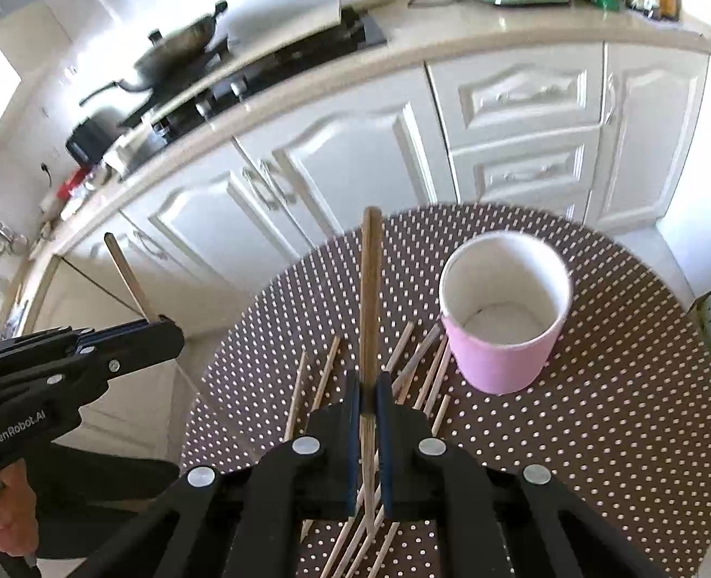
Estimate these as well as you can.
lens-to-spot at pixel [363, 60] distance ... 506 mm.
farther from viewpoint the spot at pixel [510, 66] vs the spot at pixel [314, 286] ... The spot at pixel [510, 66].
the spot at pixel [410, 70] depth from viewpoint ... 512 mm.
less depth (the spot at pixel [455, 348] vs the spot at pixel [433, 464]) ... The spot at pixel [433, 464].
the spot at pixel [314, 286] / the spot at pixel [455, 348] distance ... 195 mm.
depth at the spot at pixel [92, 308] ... 940 mm.
